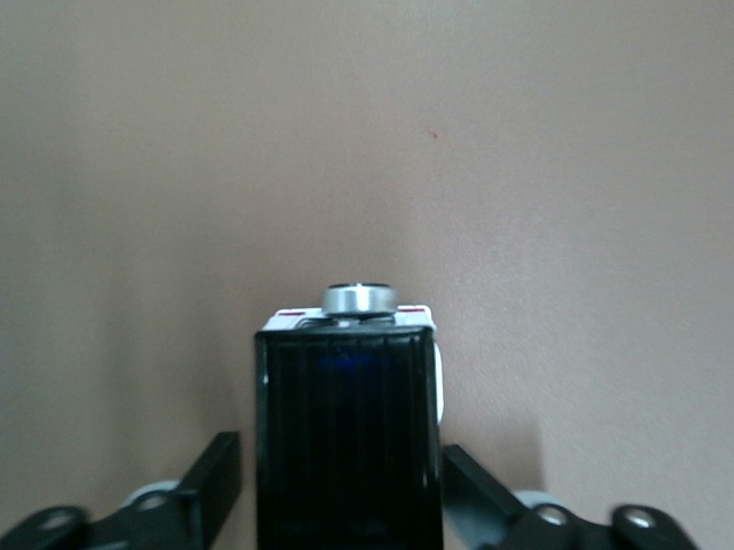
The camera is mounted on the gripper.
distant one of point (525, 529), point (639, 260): point (639, 260)
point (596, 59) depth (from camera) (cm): 16.2
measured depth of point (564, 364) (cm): 15.1
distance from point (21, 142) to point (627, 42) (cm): 23.0
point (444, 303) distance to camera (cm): 15.5
